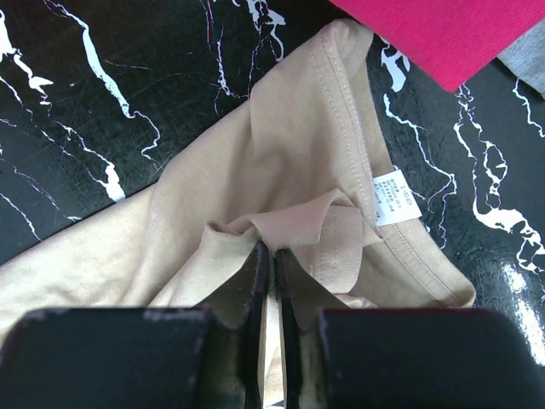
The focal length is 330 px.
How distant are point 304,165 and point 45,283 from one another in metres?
0.195

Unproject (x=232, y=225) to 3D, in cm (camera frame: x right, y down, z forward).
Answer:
(-2.0, 0.8, 15.8)

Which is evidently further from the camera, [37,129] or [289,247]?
[37,129]

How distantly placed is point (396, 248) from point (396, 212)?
2.2 cm

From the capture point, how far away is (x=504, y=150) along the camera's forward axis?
188 mm

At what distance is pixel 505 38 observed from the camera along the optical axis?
121 millimetres

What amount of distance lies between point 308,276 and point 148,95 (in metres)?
0.143

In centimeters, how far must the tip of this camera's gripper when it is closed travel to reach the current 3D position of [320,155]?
5.5

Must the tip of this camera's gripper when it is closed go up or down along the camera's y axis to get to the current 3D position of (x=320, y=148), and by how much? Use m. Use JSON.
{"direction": "up", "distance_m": 0.049}

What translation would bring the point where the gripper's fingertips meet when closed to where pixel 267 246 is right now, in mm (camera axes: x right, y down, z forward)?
(-2, -4, -12)

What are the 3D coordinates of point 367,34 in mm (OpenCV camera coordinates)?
(44, -84, 160)

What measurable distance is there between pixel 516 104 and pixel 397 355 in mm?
201

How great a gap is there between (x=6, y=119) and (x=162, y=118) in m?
0.094

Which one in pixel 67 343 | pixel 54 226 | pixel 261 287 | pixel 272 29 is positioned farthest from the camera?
pixel 54 226

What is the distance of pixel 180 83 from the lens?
18.2 cm

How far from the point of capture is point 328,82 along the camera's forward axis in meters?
0.154

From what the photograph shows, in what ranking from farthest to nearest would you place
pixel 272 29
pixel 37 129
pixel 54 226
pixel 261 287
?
pixel 54 226 > pixel 37 129 > pixel 272 29 > pixel 261 287

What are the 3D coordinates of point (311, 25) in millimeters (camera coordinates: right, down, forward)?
(18, -93, 169)

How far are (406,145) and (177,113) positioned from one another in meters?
0.131

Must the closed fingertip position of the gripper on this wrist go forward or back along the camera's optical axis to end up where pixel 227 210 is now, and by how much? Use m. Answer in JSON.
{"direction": "forward", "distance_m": 0.042}

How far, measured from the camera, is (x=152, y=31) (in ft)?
0.568

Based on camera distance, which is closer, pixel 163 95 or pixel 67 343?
pixel 67 343

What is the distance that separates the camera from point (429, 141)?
188 mm

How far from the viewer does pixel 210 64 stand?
0.583ft

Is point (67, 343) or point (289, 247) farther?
point (289, 247)

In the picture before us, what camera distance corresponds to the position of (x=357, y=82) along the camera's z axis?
6.82 inches

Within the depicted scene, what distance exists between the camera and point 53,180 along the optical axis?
0.207 m
